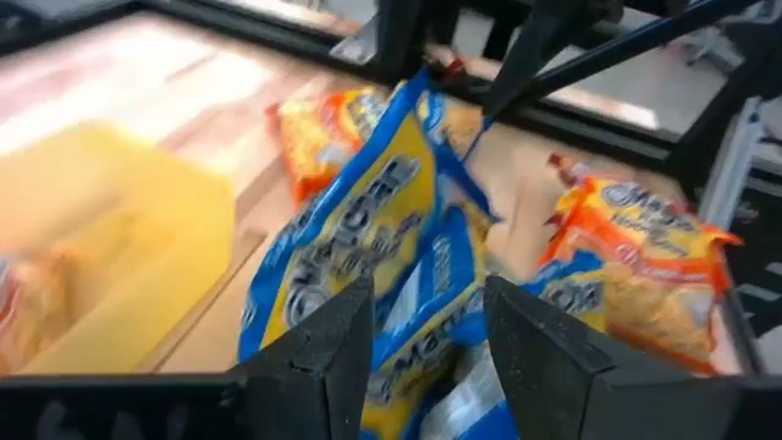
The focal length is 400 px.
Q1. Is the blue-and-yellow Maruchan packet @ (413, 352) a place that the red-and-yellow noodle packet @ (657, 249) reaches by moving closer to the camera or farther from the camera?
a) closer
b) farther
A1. a

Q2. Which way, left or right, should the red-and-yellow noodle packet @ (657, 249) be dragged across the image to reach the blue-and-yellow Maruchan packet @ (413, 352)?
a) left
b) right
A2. a

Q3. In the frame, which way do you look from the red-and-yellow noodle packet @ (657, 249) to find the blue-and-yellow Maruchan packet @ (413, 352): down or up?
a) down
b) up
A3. a

